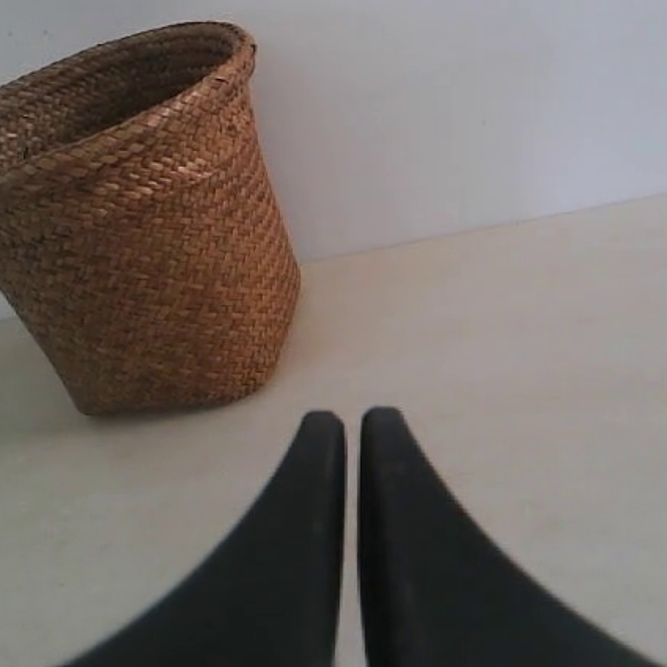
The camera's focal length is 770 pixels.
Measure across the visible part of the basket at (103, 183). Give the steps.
Actual size ≈ 31.5 cm
Opposite edges: (59, 62), (127, 410)
Size in pixels = √((127 − 59)² + (410 − 62)²) = 355 px
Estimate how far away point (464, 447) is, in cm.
49.5
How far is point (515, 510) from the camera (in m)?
0.440
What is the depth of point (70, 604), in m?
0.474
